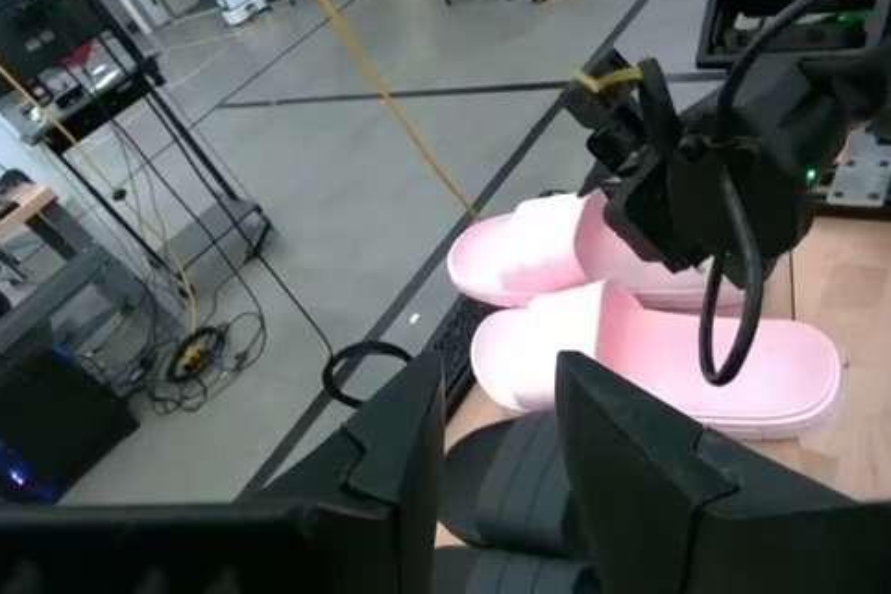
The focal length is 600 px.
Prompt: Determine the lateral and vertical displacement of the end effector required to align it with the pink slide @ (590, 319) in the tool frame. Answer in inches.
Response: right by 3.6 in, down by 4.7 in

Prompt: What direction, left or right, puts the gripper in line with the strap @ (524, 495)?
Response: right

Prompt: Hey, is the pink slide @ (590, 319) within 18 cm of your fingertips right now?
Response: no

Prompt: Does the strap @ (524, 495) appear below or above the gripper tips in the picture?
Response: below

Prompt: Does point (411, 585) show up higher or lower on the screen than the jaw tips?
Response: lower

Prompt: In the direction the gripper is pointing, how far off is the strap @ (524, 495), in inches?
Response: about 7.0 in

